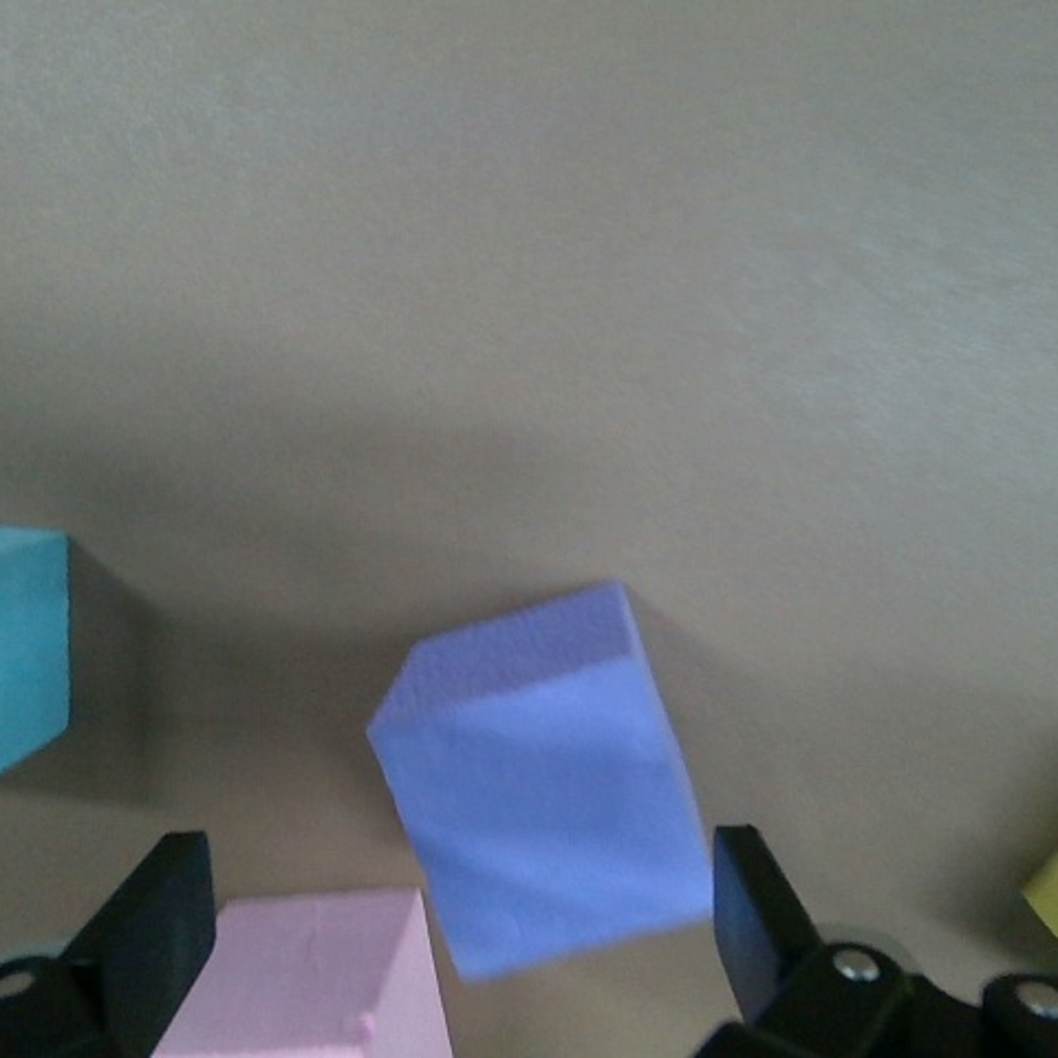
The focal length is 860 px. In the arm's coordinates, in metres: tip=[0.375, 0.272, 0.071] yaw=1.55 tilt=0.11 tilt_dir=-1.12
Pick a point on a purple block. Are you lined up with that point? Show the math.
Purple block: at (523, 739)
Where the gripper would land: (468, 830)
Error right in the picture ~ 0.011 m
Error up in the picture ~ 0.019 m
Picture right, in the arm's axes = (cos(yaw), sin(yaw)) = (cos(1.55), sin(1.55)) = (0.021, 1.000)
Picture up, in the arm's axes = (-sin(yaw), cos(yaw)) = (-1.000, 0.021)
Move = error right * picture right + error up * picture up = 0.011 * (0.021, 1.000) + 0.019 * (-1.000, 0.021) = (-0.019, 0.011) m
Goal = tip + move = (0.375, 0.272) + (-0.019, 0.011) = (0.356, 0.283) m
Length of the move = sqrt((-0.019)**2 + 0.011**2) = 0.022 m
Lined up (within 0.02 m)? 0.022 >= 0.02, so no
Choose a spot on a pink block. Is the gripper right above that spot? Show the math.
Pink block: at (307, 975)
Where the gripper would land: (468, 830)
Error right in the picture ~ -0.048 m
Error up in the picture ~ -0.059 m
Picture right, in the arm's axes = (cos(yaw), sin(yaw)) = (cos(1.55), sin(1.55)) = (0.021, 1.000)
Picture up, in the arm's axes = (-sin(yaw), cos(yaw)) = (-1.000, 0.021)
Move = error right * picture right + error up * picture up = -0.048 * (0.021, 1.000) + (-0.059) * (-1.000, 0.021) = (0.058, -0.049) m
Goal = tip + move = (0.375, 0.272) + (0.058, -0.049) = (0.433, 0.223) m
Length of the move = sqrt(0.058**2 + (-0.049)**2) = 0.076 m
Lined up (within 0.02 m)? 0.076 >= 0.02, so no
